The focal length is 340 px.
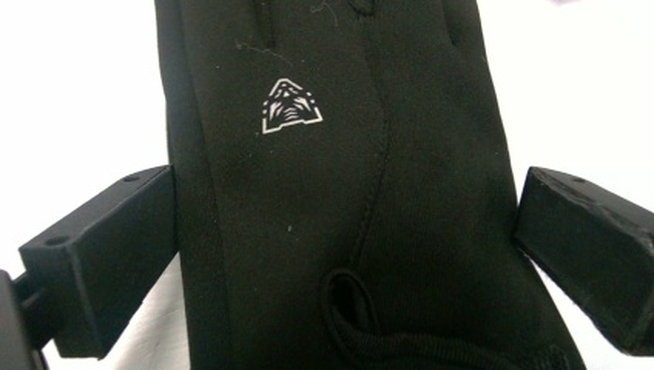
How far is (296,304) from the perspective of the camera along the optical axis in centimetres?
8.0

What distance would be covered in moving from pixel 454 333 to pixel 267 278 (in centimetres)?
4.8

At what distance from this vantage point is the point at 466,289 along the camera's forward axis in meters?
0.085

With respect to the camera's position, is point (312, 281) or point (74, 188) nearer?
point (312, 281)

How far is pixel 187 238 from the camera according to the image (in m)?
0.087

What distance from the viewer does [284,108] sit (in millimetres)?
99

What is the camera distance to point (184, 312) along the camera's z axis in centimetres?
8.5

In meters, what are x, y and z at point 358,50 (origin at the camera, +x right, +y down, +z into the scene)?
(0.010, -0.044, 0.109)

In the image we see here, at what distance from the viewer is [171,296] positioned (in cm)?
8.7

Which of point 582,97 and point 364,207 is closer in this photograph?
point 364,207

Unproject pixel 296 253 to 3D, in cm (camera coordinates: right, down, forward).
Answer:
(-0.8, 1.7, 8.4)

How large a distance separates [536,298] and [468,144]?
46 millimetres

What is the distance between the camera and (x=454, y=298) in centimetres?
8.4

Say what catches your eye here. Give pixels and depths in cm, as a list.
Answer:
- black glove (340, 191): 9.1 cm
- small white emblem (290, 108): 10.0 cm

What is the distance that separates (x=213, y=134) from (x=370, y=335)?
0.068 meters

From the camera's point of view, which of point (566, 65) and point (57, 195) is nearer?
point (57, 195)

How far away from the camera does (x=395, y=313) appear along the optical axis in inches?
3.23

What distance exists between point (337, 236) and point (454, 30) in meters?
0.085
